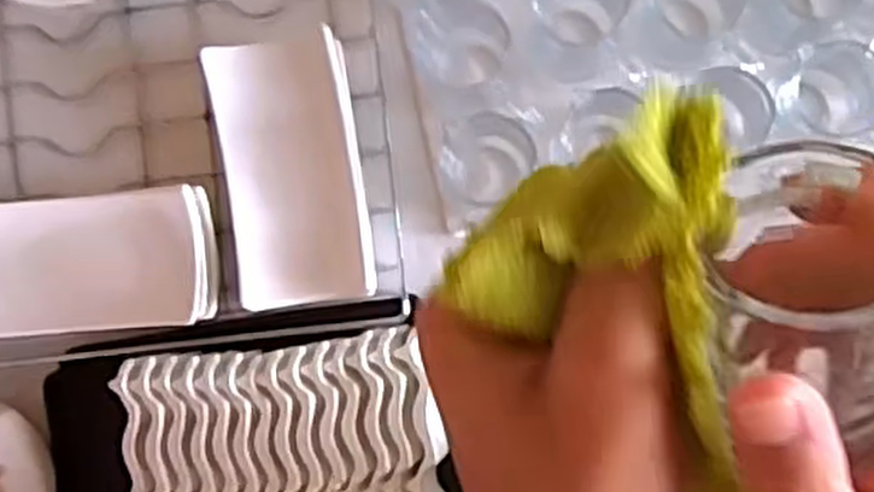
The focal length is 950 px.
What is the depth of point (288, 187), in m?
0.522
